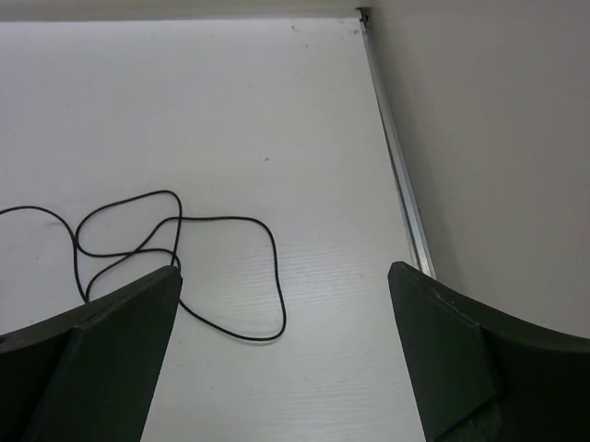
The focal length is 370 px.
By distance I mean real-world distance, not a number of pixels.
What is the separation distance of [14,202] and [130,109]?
186 millimetres

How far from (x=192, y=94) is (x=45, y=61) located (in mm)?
222

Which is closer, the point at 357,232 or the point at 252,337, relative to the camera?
the point at 252,337

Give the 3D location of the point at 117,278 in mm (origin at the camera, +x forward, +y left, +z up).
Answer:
(415, 205, -63)

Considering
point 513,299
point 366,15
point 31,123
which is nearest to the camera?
point 513,299

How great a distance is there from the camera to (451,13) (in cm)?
39.6

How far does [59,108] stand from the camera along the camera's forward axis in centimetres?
49.6

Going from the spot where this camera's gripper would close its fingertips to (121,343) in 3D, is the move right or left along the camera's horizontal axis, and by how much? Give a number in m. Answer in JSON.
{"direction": "left", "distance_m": 0.043}

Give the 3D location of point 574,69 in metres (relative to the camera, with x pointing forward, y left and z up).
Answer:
(0.258, -0.199, 0.110)

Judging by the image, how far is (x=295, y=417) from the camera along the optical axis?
37.3 cm

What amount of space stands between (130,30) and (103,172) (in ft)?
0.824

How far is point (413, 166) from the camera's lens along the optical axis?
510 millimetres

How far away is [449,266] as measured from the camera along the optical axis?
447 mm

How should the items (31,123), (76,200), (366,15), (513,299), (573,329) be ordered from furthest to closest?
(366,15)
(31,123)
(76,200)
(513,299)
(573,329)

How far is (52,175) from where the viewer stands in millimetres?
458

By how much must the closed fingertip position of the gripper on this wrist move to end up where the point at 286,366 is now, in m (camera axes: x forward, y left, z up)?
(0.242, 0.006, -0.134)

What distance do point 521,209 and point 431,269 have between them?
0.159 meters

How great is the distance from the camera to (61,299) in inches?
15.82

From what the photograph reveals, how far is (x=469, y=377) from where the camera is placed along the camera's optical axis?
0.080 meters

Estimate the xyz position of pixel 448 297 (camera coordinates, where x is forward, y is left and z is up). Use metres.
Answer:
(0.101, -0.042, -0.021)

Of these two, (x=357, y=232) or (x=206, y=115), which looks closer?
(x=357, y=232)

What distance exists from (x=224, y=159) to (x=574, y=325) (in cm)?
40.6

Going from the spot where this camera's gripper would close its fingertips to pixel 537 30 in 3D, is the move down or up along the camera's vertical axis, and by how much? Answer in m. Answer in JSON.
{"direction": "up", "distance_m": 0.172}

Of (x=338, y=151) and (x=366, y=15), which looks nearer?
(x=338, y=151)

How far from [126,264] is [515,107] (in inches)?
16.98

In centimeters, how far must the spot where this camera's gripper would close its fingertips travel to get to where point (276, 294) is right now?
27.8

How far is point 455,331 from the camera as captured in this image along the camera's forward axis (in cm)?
8.7
